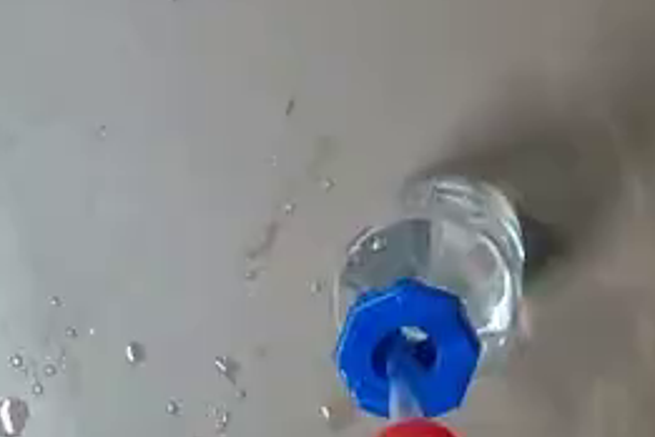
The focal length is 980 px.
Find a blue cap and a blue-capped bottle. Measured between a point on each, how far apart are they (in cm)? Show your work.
Blue cap: pixel (407, 332), depth ~ 24.3 cm
Blue-capped bottle: pixel (430, 277), depth ~ 25.4 cm
Difference across the image ~ 1.4 cm
Depth difference = 25.4 - 24.3 = 1.1 cm
Total distance = sqrt(difference across the image**2 + depth difference**2) = sqrt(1.4**2 + 1.1**2) = 1.8 cm
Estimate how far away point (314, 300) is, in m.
0.349
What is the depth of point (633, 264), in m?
0.341
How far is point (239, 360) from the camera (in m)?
0.355
